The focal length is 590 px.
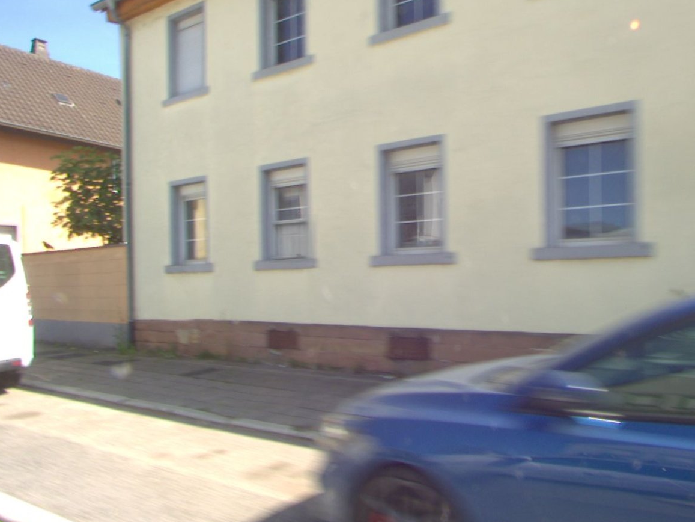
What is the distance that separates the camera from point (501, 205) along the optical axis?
7114 millimetres

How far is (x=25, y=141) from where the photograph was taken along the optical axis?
20684 mm

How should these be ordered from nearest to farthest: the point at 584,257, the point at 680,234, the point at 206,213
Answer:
the point at 680,234 < the point at 584,257 < the point at 206,213

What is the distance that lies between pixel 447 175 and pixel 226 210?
4422 mm

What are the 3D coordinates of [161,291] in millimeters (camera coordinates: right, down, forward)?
(-3464, 559, 11629)

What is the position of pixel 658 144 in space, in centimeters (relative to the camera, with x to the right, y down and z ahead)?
(329, -119, 595)

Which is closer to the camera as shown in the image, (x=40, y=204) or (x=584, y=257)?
(x=584, y=257)

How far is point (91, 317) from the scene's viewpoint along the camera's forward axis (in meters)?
13.3

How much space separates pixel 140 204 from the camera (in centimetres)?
1207

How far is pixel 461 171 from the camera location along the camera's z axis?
748 centimetres

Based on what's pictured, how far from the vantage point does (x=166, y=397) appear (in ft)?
24.6

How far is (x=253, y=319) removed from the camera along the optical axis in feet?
32.8

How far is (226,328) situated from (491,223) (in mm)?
5131

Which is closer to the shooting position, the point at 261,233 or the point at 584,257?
the point at 584,257

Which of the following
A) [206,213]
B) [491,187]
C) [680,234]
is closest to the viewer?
[680,234]

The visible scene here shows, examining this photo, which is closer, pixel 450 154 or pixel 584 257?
pixel 584 257

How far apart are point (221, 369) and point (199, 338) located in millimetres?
1632

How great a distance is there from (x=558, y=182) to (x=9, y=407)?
22.9 ft

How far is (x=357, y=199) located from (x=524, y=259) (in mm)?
2708

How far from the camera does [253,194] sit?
32.9 ft

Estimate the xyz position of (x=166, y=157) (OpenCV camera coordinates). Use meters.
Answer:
(-3.31, -1.82, 11.48)

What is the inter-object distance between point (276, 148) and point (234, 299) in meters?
2.56

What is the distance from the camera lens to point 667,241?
5884 mm
